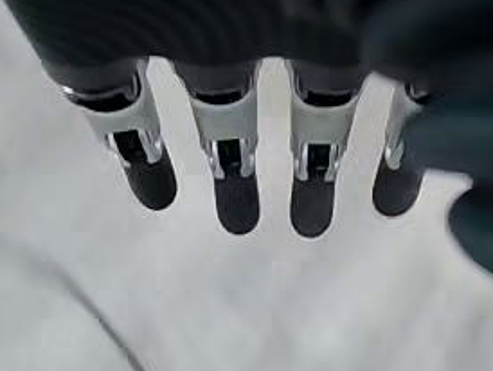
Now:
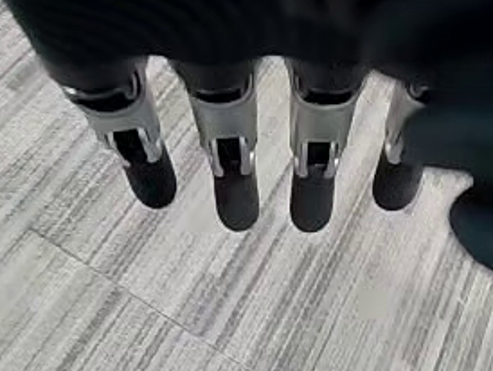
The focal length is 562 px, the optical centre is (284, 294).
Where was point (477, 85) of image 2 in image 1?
on the gripper
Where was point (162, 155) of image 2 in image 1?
on the gripper
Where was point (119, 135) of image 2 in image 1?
on the gripper
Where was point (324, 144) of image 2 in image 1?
on the gripper
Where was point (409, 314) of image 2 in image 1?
out of view
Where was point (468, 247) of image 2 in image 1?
on the gripper
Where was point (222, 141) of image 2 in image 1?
on the gripper
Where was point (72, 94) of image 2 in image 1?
on the gripper
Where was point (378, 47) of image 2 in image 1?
on the gripper
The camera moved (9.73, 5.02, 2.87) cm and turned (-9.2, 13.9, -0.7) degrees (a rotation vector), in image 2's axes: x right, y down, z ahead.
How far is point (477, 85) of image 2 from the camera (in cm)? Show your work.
Match in image 1: it moves with the camera, so can't triangulate
Depth ≈ 6.0 cm
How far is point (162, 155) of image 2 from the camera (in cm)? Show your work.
Match in image 1: it moves with the camera, so can't triangulate
Depth ≈ 16.2 cm
